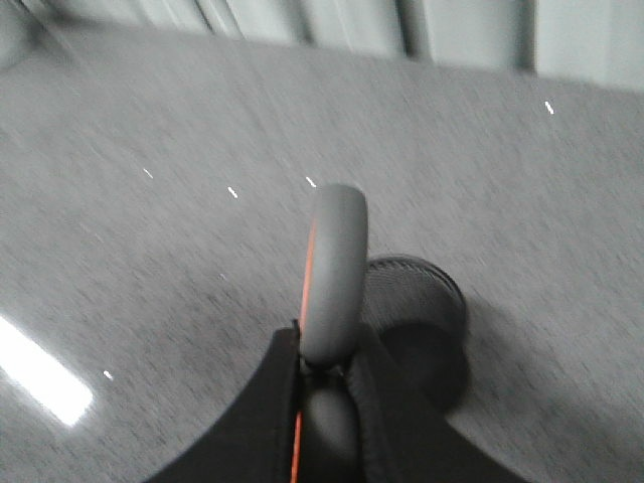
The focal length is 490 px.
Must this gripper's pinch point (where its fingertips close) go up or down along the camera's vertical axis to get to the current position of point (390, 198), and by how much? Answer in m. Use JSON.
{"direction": "up", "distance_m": 0.063}

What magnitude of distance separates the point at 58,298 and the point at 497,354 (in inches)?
17.13

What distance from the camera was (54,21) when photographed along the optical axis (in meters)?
0.995

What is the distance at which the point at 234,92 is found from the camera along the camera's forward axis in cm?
65.5

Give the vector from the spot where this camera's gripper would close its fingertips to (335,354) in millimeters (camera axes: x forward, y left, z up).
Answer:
(-24, -1, 8)

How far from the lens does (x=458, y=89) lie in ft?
1.763

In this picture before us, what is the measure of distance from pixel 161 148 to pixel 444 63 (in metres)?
0.359

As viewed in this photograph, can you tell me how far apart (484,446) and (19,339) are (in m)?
0.449

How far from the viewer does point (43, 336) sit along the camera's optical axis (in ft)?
1.620

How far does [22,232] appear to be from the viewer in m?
0.603

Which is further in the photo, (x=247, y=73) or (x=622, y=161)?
(x=247, y=73)

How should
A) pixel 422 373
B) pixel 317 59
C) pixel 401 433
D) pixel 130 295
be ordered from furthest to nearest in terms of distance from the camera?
pixel 317 59 > pixel 130 295 > pixel 422 373 > pixel 401 433

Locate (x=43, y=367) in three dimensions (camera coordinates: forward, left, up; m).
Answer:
(0.470, 0.267, -0.129)

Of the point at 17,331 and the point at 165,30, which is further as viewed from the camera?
the point at 165,30

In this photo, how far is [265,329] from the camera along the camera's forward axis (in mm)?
428

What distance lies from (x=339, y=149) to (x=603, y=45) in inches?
10.41

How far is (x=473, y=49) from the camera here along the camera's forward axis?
0.543 m

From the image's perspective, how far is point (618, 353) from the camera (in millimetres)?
339

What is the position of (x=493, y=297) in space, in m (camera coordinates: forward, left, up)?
(0.387, -0.131, -0.052)

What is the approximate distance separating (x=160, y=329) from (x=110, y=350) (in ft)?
0.166

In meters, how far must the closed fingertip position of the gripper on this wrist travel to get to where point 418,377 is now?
0.249

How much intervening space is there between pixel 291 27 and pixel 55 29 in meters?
0.578

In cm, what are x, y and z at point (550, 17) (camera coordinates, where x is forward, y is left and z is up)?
(47.3, -21.4, 20.3)

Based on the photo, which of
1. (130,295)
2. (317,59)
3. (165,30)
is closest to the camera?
(130,295)

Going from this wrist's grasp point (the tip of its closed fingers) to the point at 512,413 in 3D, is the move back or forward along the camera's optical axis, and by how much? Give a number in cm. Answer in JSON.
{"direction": "forward", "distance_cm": 21.8}

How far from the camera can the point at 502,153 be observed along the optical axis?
46.7cm

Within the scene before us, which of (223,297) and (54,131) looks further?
(54,131)
